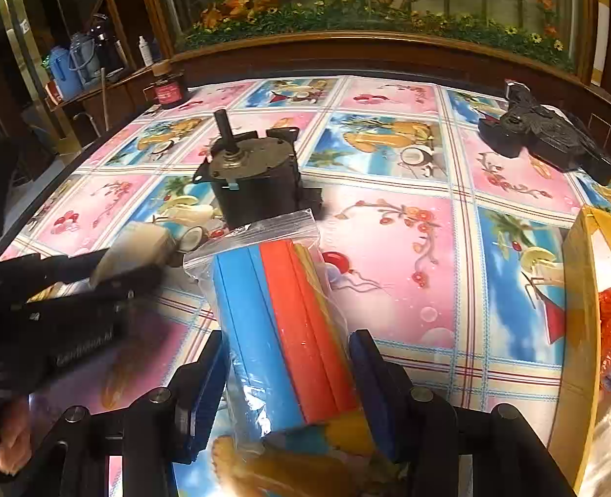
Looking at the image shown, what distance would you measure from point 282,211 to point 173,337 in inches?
4.04

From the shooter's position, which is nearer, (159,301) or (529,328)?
(529,328)

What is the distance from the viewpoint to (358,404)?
0.094 meters

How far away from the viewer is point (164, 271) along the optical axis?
19.7cm

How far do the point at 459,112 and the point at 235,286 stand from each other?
364mm

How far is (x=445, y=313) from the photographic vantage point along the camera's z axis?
15.4cm

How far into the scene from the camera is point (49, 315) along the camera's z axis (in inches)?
3.75

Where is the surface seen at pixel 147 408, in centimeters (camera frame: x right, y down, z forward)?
(-4.1, 4.2, 6.3)

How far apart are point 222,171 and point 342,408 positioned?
141mm

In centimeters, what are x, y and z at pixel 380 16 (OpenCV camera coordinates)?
(28.4, -85.2, 84.1)

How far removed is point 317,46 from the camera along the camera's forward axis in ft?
3.054

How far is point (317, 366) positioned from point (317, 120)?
29.5 cm

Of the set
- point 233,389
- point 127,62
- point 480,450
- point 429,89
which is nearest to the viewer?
point 480,450

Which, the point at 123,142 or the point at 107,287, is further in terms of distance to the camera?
the point at 123,142

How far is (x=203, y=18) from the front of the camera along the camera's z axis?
98.6cm

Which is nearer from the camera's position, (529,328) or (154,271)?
(529,328)

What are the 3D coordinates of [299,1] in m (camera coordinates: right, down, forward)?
(-0.009, -0.966, 0.888)

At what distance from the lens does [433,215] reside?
0.205m

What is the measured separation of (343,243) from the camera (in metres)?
0.197

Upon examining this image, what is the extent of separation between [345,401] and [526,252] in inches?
6.83

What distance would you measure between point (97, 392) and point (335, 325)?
0.503 feet

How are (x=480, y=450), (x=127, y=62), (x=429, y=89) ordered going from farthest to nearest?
(x=127, y=62), (x=429, y=89), (x=480, y=450)

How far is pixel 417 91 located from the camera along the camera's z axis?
37.4cm
